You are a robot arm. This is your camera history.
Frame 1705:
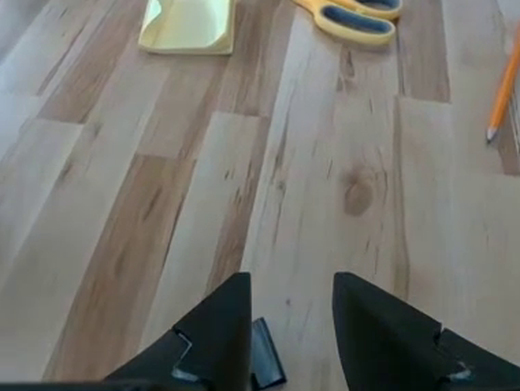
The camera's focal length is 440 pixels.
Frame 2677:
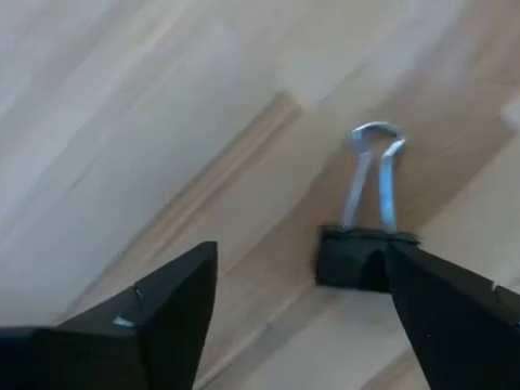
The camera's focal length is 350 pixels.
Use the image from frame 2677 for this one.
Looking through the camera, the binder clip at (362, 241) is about 4.8 inches away.
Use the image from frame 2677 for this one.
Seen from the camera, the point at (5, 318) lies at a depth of 5.4 inches.
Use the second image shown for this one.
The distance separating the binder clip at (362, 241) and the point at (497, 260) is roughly 2.1 inches.
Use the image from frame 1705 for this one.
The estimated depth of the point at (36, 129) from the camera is 12.9 inches.
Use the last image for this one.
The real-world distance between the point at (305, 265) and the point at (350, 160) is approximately 1.6 inches.
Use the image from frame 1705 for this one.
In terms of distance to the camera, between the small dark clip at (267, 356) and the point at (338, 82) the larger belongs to the point at (338, 82).
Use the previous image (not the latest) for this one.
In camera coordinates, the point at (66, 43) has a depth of 15.1 inches.
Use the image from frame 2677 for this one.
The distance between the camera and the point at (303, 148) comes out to 4.9 inches.
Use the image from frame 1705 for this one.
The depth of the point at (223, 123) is 13.1 inches.
